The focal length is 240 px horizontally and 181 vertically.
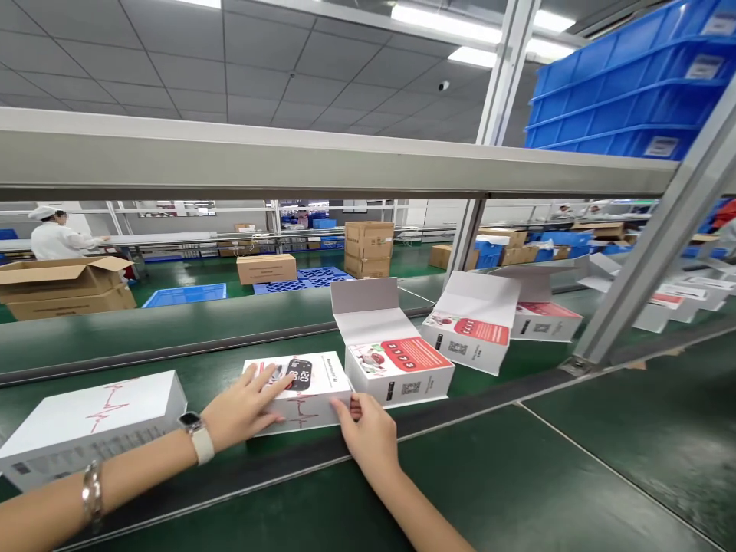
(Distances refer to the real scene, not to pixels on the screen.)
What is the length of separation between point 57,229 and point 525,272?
10.258 feet

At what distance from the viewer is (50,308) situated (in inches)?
54.60

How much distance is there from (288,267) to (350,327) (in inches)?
83.84

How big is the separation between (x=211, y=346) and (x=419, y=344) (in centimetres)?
49.0

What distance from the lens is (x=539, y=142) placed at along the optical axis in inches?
20.46

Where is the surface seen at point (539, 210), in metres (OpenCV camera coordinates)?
(4.005, -2.088, 6.709)

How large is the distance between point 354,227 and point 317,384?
278.5 centimetres

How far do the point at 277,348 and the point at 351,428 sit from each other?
33.8 cm

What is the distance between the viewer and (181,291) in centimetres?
126.1

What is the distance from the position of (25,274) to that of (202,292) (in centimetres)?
148.5

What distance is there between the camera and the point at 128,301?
1.732 m

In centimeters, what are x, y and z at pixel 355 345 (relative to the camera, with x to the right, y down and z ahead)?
(-2.6, 17.9, 47.2)

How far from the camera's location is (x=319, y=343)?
2.069ft

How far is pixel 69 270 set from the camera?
4.319 ft

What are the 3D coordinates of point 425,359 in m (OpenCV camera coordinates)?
(0.096, 0.195, 0.455)

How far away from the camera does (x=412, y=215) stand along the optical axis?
569.0cm

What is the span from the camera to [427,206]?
596.8 centimetres

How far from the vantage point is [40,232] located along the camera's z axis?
1.444 m
